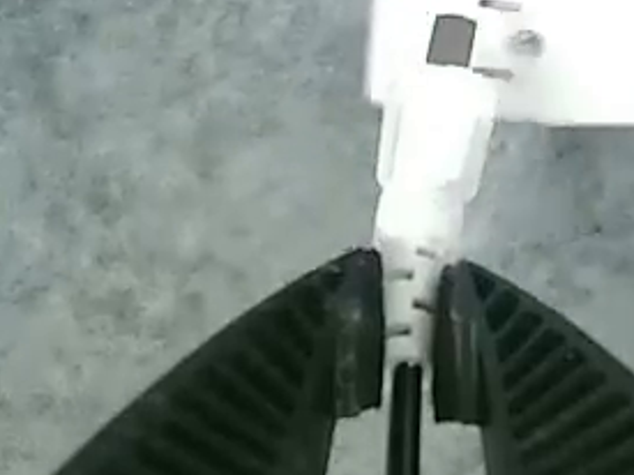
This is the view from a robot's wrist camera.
From the camera's point of view, which is nearer: point (236, 344) or point (132, 236)? point (236, 344)
From the camera's point of view, which is nearer: point (330, 3) or point (33, 291)? point (330, 3)
From the camera's point of view, which is nearer: point (190, 342) or point (506, 109)? point (506, 109)
Estimate the distance between the camera and point (201, 303). Use centimetres. 22.2
Point (132, 236) to point (33, 291), how far, in centimetres? 2.6
